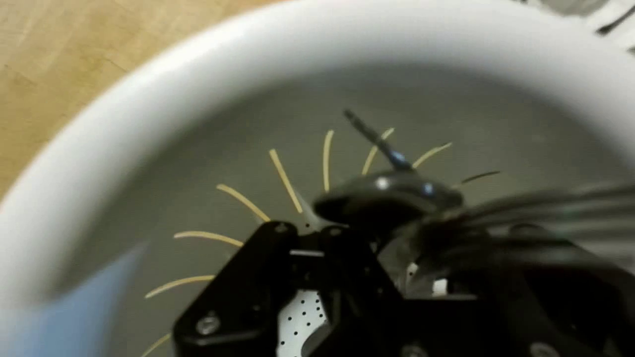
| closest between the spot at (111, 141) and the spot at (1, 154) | spot at (111, 141) |
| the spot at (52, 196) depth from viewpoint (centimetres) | 9.7 |
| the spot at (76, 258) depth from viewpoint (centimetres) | 10.6 |
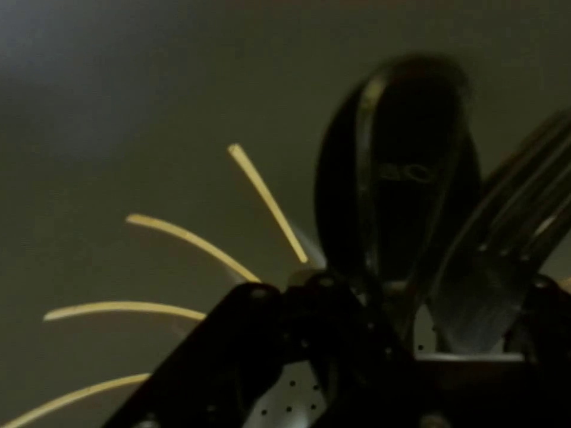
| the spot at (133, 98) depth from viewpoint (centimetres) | 19.9 |
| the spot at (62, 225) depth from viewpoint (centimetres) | 19.8 |
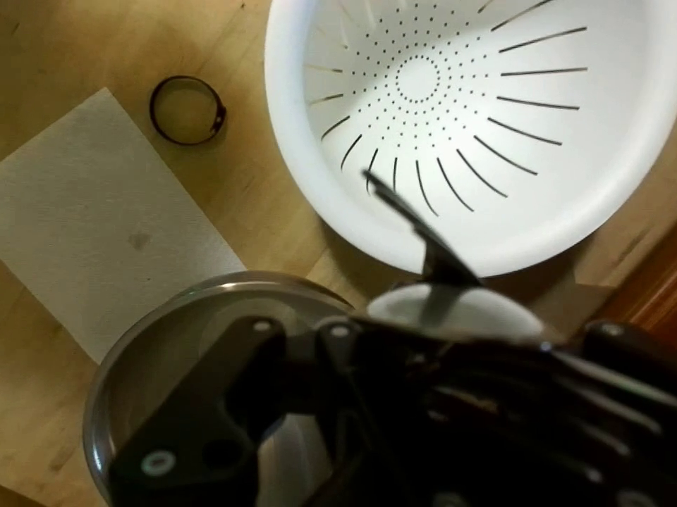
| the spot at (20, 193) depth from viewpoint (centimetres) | 44.5 |
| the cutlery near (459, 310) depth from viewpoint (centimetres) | 13.9 |
